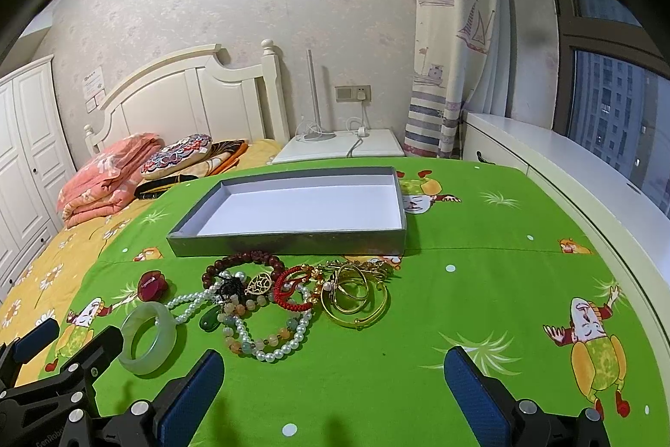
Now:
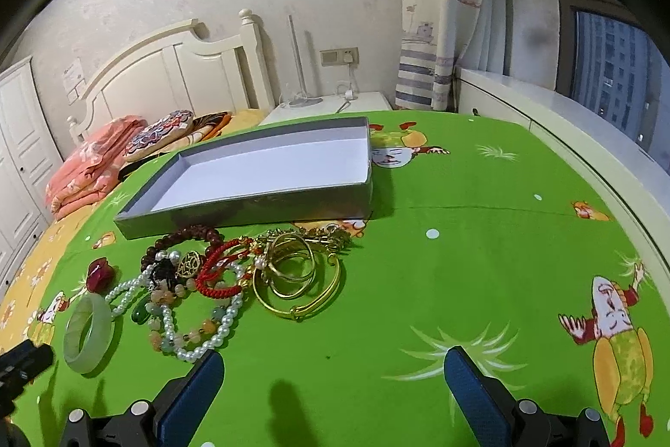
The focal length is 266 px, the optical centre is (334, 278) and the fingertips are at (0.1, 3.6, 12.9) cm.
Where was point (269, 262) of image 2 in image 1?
[337, 285]
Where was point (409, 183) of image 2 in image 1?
[431, 227]
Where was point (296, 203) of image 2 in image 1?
[345, 240]
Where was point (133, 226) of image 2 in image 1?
[187, 245]
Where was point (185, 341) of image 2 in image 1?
[264, 344]
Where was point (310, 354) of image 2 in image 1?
[370, 353]
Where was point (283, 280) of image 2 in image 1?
[347, 299]
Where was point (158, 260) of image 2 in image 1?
[226, 278]
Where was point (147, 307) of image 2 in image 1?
[220, 317]
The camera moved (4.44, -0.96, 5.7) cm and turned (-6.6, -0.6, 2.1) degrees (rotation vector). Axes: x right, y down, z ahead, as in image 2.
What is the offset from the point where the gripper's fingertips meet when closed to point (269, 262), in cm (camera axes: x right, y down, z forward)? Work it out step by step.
In image 1: (337, 285)
Lens distortion: small
Without the rotation = (337, 285) rotated by (6.6, 0.6, -2.1) degrees = (339, 254)
Shift in x = 339 - 269 = 70 px
Pixels from centre = 339 - 334 = 5 px
Depth = (focal length * move right - pixels from centre * move ahead) / shift = (266 * 4.44 - 5 * 5.7) / 70 = (1181.04 - 28.5) / 70 = 1152.54 / 70 = 16.5 cm
Right of the camera = (x - centre x) * depth / focal length = (269 - 334) * 16.5 / 266 = -4.0 cm
Down from the camera = (y - centre y) * depth / focal length = (262 - 278) * 16.5 / 266 = -1.0 cm
From the fingertips = (right, down, depth) - fingertips = (-4.0, -1.0, 16.5) - (0.1, 3.6, 12.9) = (-4.1, -4.6, 3.6) cm
Is that point where the fingertips would close? no
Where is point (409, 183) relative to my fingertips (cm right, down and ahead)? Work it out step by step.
In image 1: (431, 227)
Lens distortion: small
Without the rotation = (431, 227) rotated by (6.6, 0.6, -2.1) degrees = (435, 190)
Shift in x = 435 - 409 = 26 px
Pixels from centre = 435 - 334 = 101 px
Depth = (focal length * move right - pixels from centre * move ahead) / shift = (266 * 4.44 - 101 * 5.7) / 26 = (1181.04 - 575.7) / 26 = 605.34 / 26 = 23.3 cm
Right of the camera: about 7.1 cm
Down from the camera: about -8.9 cm
From the fingertips = (right, down, depth) - fingertips = (7.1, -8.9, 23.3) - (0.1, 3.6, 12.9) = (7.0, -12.5, 10.4) cm
Is that point where the fingertips would close? no
